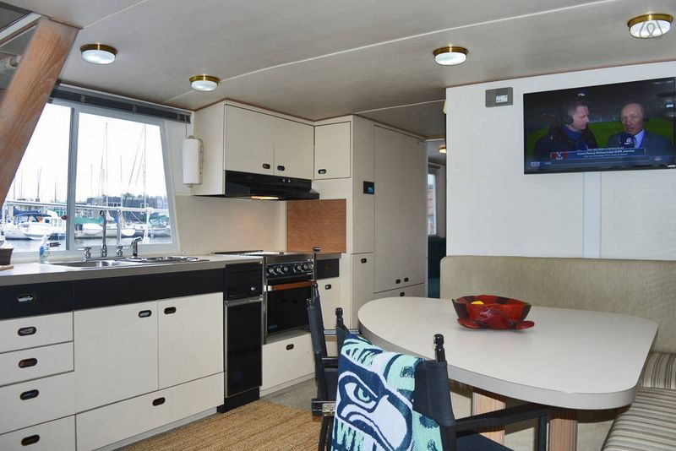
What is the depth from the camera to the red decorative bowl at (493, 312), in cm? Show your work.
Opposite edges: (454, 309), (530, 309)
Actual size parallel to the image plane ≈ 29.0 cm
Size in pixels = 530 - 454 = 76 px
Focal length ≈ 480 px
Distance = focal length · actual size / size in pixels = 480 · 29.0 / 76 = 183.2 cm
